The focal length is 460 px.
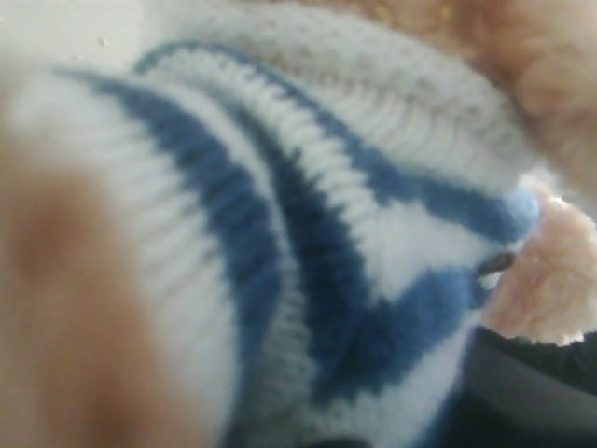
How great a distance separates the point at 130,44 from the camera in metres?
0.224

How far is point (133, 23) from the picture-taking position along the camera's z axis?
8.86 inches

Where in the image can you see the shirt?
(281, 233)
